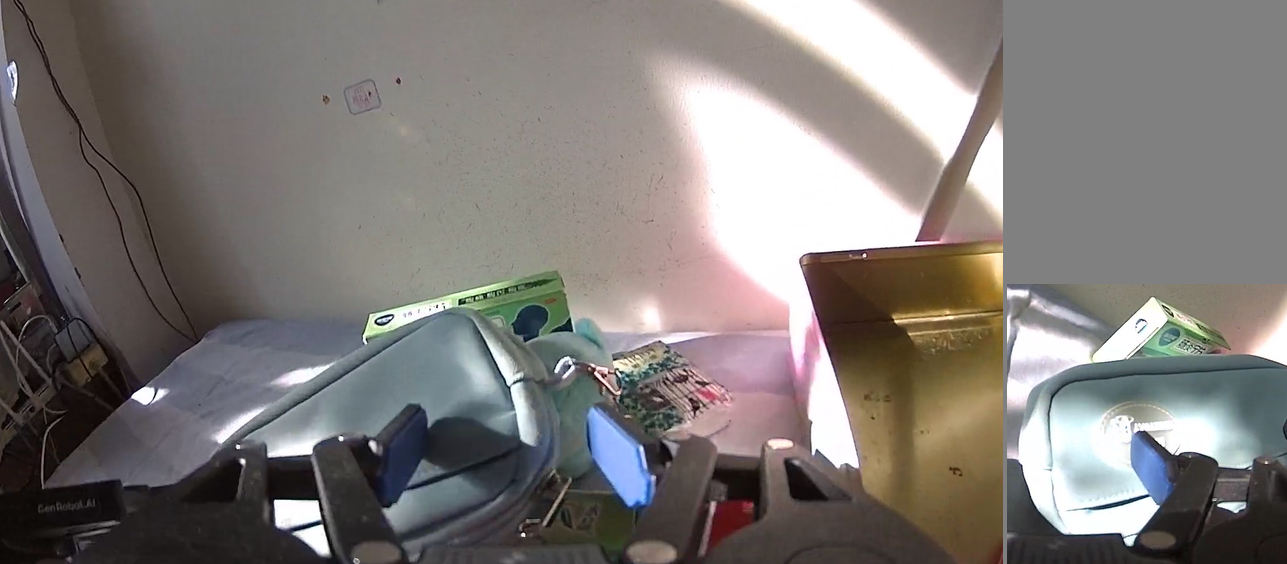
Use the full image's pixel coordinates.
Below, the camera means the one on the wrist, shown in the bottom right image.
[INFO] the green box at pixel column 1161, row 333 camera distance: 10.4 in
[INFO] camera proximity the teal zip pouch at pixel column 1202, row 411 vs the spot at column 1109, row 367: the spot at column 1109, row 367
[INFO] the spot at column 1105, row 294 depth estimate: 14.3 in
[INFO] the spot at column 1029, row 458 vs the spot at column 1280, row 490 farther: the spot at column 1029, row 458
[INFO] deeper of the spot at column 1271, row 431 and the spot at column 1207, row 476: the spot at column 1271, row 431
